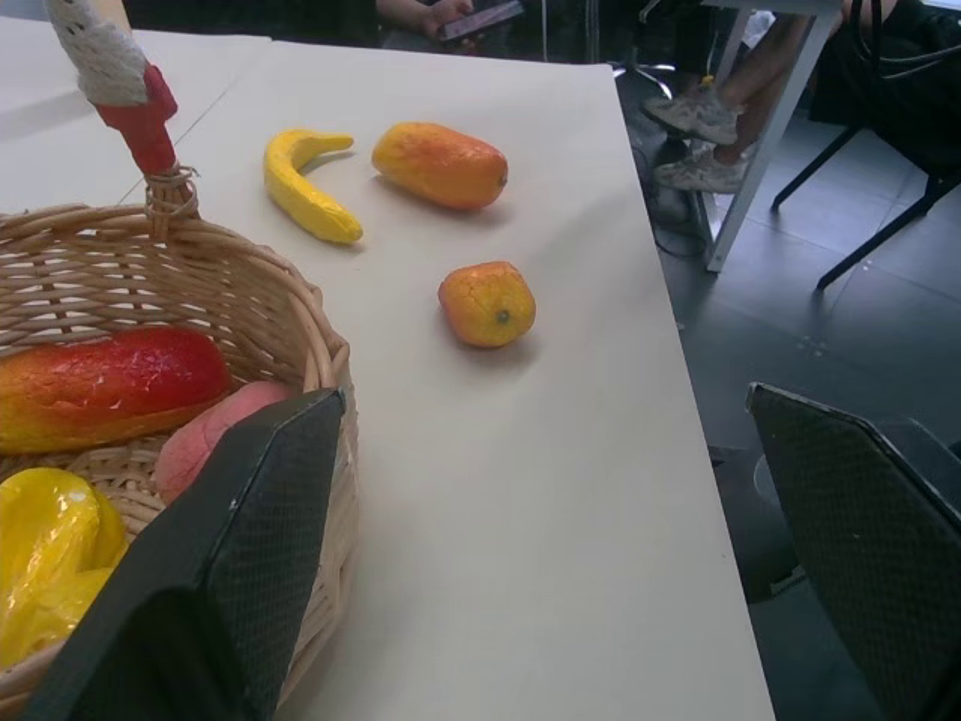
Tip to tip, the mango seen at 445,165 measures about 10.5 centimeters.
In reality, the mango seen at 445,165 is 5.3 centimeters wide.
